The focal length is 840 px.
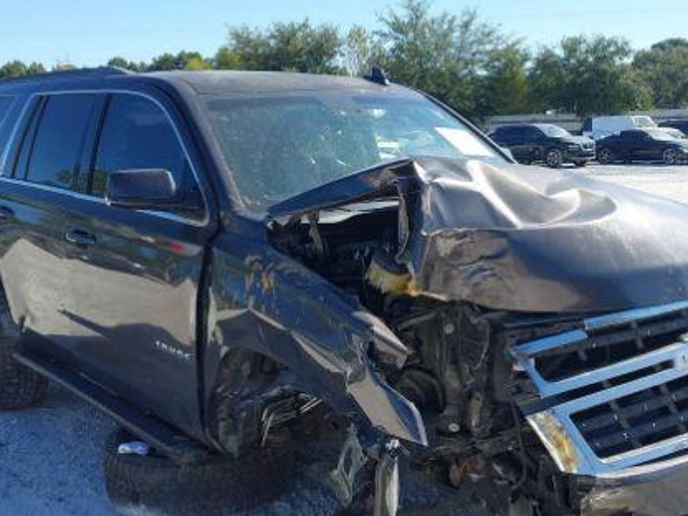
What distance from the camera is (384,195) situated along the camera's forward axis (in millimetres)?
3090

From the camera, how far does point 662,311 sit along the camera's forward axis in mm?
2707

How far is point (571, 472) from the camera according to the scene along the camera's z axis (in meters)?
2.49

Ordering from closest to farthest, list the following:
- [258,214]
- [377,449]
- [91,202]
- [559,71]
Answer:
[377,449]
[258,214]
[91,202]
[559,71]

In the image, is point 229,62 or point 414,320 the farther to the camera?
point 229,62

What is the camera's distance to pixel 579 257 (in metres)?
2.70

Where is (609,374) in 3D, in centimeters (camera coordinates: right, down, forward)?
(82, 36, 260)

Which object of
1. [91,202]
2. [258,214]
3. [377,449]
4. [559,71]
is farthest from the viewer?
[559,71]

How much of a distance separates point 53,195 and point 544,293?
294 cm

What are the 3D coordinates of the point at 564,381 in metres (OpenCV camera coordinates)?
(0.67, 0.38, 2.55)

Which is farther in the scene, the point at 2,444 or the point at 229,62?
the point at 229,62

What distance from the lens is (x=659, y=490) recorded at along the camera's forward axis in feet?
8.43

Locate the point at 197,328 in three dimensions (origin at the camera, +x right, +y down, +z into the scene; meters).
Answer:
(-0.59, 0.29, 3.42)

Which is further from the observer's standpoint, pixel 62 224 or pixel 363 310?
pixel 62 224

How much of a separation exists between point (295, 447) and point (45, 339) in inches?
68.9

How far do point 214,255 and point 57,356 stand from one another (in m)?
1.83

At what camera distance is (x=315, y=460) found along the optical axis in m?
4.45

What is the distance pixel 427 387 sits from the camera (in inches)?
114

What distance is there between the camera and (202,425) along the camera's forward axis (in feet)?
11.4

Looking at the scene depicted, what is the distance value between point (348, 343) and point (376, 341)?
12cm

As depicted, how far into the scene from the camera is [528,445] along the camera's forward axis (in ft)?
8.87

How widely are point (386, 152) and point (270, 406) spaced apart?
1.47 metres

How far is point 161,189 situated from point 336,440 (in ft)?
6.10
